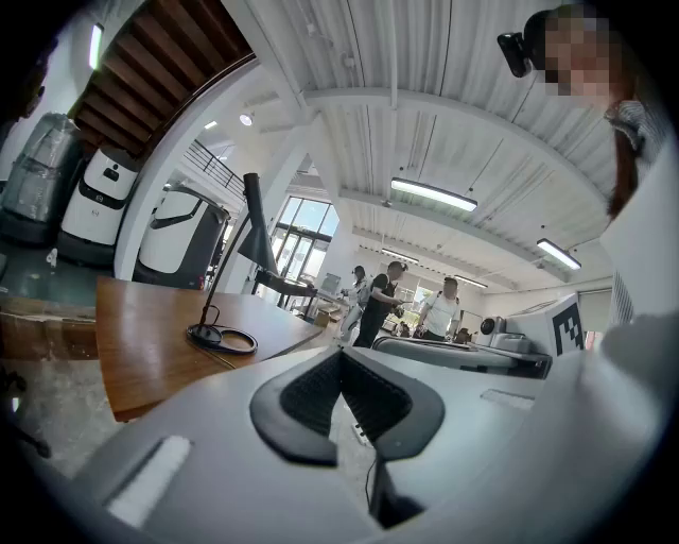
Input: If you measured from the camera, would the lamp at (x=255, y=228) or the point at (x=286, y=285) be closer?
Output: The lamp at (x=255, y=228)
Input: Determine the distance from the point at (x=198, y=272) to the point at (x=422, y=211).
Output: Approximately 3.42 metres
